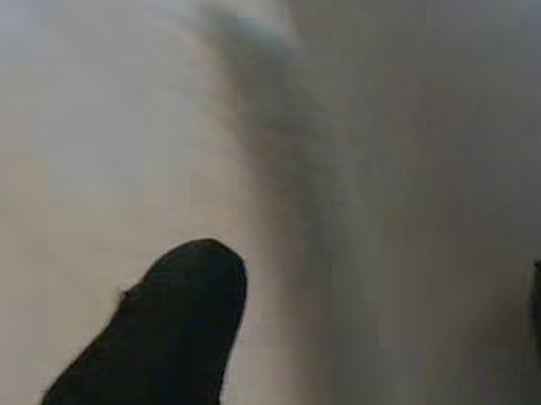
Is pixel (x=279, y=43) or is pixel (x=24, y=148) the farther one from the camera?
Pixel (x=279, y=43)
Report the depth difference of pixel (x=204, y=75) with respect to pixel (x=121, y=133).
42 mm
Pixel (x=143, y=310) to pixel (x=218, y=354), how far?
12 mm
Pixel (x=204, y=75) and pixel (x=24, y=148): distance?
100 mm
